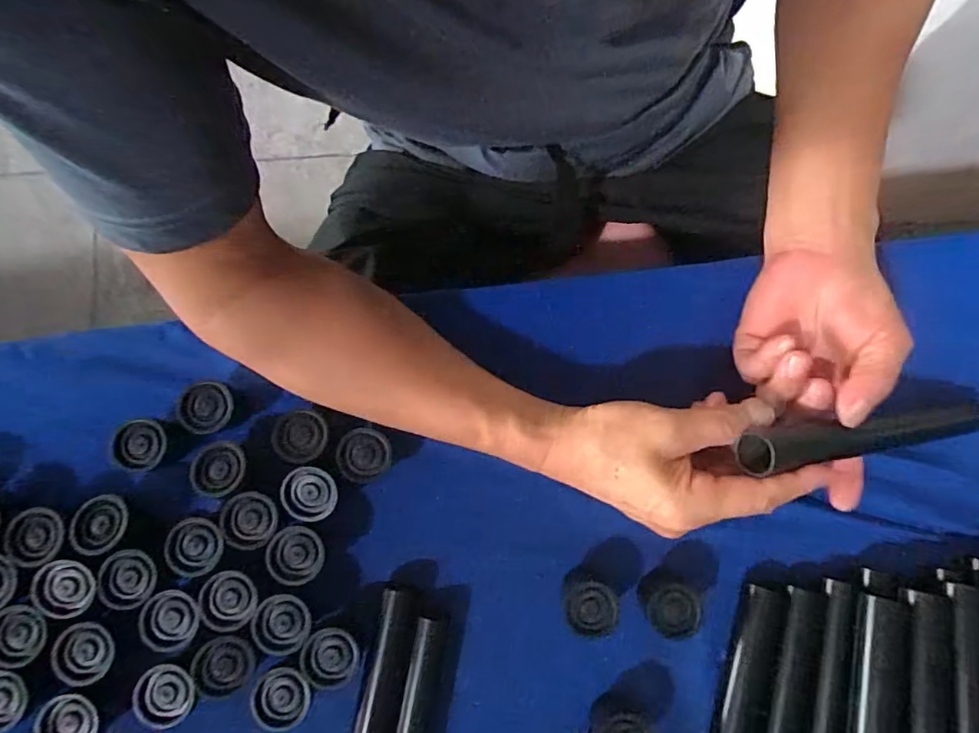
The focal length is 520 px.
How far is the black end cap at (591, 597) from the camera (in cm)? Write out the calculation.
Edges: (586, 569), (586, 636)
Real span ≈ 4.4 cm
Span in the image = 636 - 569 = 67 px
Depth = focal length · real span / span in the image = 520 · 4.4 / 67 = 34.1 cm
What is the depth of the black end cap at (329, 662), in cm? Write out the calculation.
Edges: (298, 658), (360, 657)
Real span ≈ 3.8 cm
Span in the image = √((360 - 298)² + (658 - 657)²) = 62 px
Depth = focal length · real span / span in the image = 520 · 3.8 / 62 = 31.9 cm
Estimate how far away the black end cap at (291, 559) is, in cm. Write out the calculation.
Edges: (264, 555), (325, 555)
Real span ≈ 3.8 cm
Span in the image = 325 - 264 = 61 px
Depth = focal length · real span / span in the image = 520 · 3.8 / 61 = 32.4 cm
